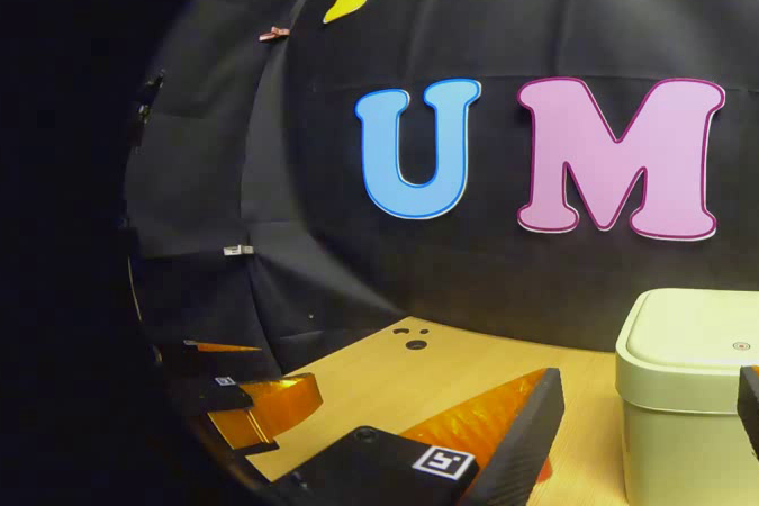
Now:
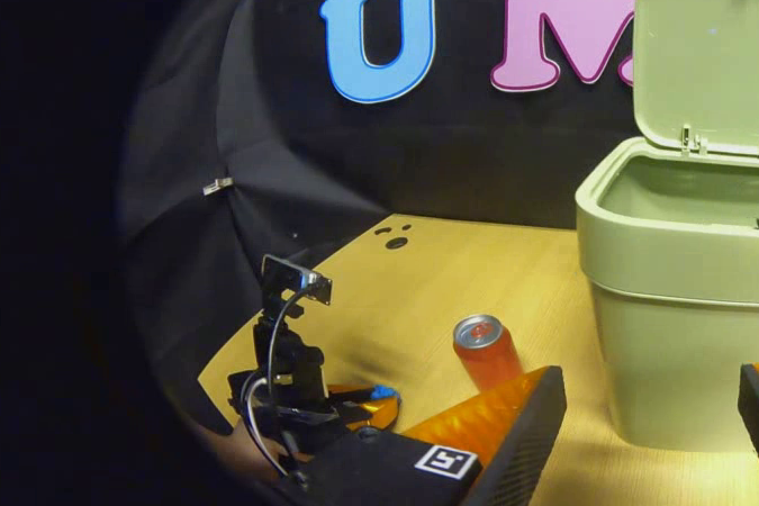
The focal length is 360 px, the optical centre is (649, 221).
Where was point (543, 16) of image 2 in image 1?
[566, 164]
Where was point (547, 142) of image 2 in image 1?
[564, 274]
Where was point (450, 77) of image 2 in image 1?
[480, 208]
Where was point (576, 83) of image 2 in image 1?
[592, 230]
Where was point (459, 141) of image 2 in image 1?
[483, 264]
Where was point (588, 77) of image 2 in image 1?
[603, 225]
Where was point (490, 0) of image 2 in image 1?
[519, 137]
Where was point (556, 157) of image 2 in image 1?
[570, 291]
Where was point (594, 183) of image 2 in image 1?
[626, 338]
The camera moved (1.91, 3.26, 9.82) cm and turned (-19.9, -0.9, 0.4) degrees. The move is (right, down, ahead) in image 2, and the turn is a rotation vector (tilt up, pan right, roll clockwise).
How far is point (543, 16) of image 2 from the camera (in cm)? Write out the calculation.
Same point in image 1: (566, 164)
Lens distortion: too large to triangulate
Depth ≈ 43.1 cm
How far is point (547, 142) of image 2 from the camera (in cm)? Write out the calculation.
Same point in image 1: (564, 274)
Lens distortion: too large to triangulate
Depth ≈ 57.9 cm
